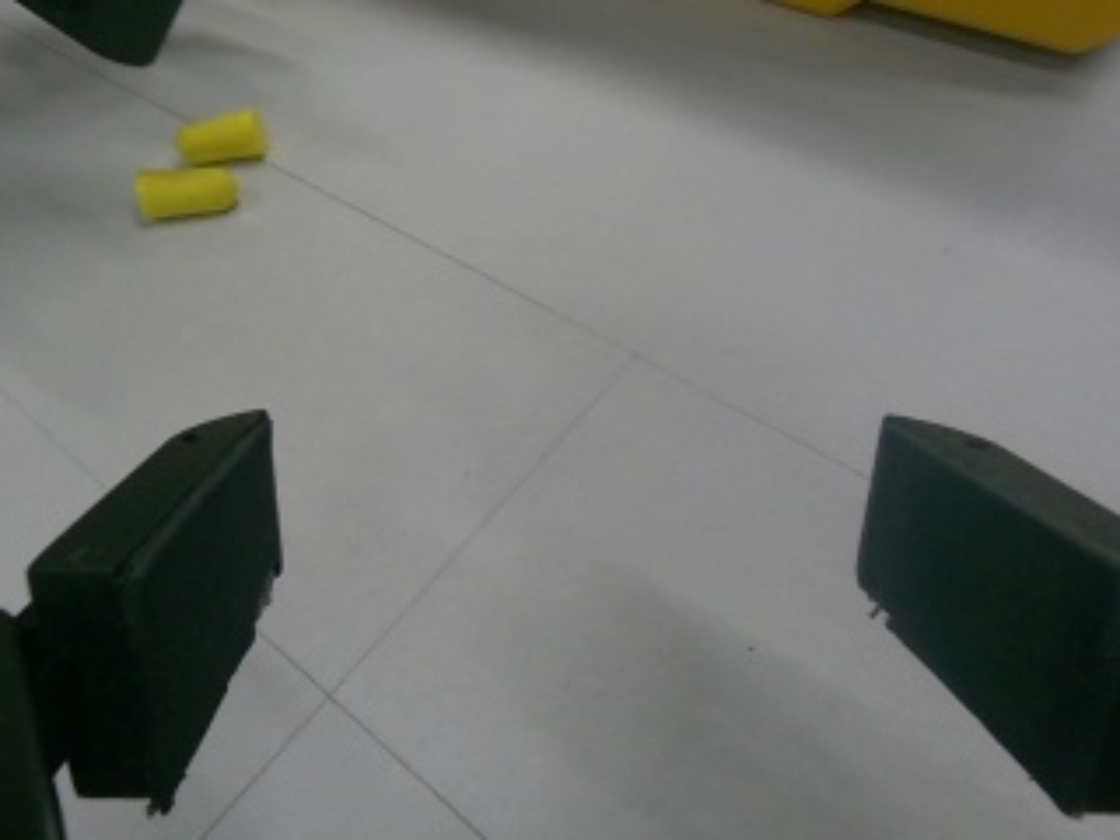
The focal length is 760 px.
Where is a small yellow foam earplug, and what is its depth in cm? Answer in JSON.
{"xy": [176, 194], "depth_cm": 19.8}
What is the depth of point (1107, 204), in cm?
18.5
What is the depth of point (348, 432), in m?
0.162
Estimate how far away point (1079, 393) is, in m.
0.155
